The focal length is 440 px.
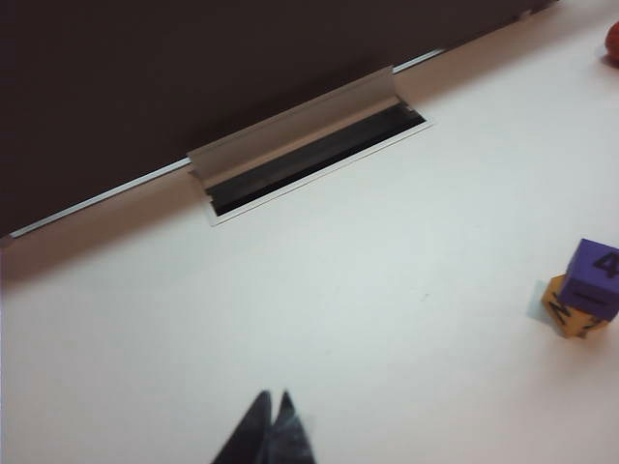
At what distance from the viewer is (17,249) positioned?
0.687m

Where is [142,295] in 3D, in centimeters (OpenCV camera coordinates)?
(-23.8, 8.5, 59.8)

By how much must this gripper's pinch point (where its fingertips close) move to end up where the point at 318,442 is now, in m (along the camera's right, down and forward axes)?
(0.010, 0.176, 0.356)

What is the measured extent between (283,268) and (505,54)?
0.571m

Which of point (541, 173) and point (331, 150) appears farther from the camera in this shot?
point (331, 150)

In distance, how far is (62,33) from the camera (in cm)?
51.4

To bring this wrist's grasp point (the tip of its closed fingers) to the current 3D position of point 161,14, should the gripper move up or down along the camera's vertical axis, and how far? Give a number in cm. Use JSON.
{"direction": "up", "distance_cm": 30.8}

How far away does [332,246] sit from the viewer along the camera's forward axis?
59.7cm

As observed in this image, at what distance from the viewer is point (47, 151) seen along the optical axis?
2.018 feet

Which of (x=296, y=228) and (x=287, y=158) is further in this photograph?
(x=287, y=158)

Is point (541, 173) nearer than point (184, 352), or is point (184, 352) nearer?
point (184, 352)

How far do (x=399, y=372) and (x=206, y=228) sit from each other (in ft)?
1.137

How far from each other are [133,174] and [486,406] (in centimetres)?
59.8

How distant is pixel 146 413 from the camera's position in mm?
497

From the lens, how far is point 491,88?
0.745m

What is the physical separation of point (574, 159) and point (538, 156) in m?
0.047

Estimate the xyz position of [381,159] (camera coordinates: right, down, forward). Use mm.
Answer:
(100, -116, 685)

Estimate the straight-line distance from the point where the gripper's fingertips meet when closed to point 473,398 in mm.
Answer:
418

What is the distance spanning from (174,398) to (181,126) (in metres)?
0.398

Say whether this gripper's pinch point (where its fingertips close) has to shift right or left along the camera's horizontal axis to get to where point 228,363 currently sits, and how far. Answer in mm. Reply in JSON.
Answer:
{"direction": "left", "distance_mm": 96}

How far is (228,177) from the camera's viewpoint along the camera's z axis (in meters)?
0.714

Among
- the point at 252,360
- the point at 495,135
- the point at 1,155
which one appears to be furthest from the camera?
the point at 495,135

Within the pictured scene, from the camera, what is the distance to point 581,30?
0.805 metres

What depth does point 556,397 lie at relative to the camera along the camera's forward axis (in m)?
0.442

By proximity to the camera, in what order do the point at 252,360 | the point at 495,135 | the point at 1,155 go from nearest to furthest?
the point at 252,360
the point at 1,155
the point at 495,135

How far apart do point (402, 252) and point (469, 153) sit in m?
0.208

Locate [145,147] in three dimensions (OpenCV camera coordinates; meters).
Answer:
(-0.266, -0.132, 0.680)
